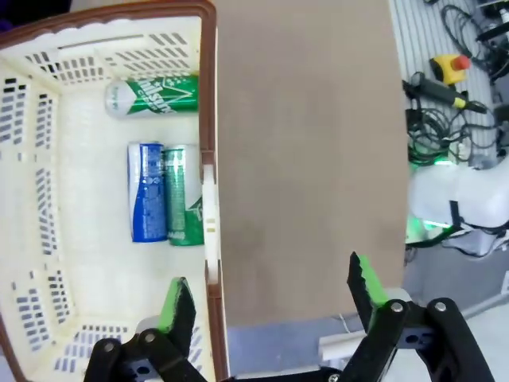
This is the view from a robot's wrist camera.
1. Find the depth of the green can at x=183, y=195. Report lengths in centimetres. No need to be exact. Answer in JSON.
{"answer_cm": 36}
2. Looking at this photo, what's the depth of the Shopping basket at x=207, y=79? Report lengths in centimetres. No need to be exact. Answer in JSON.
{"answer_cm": 21}
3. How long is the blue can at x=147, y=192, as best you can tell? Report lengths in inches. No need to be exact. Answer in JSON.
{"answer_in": 5}
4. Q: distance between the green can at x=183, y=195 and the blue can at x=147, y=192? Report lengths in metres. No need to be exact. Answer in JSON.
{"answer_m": 0.05}
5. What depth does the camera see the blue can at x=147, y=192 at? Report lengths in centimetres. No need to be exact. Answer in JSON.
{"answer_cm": 35}
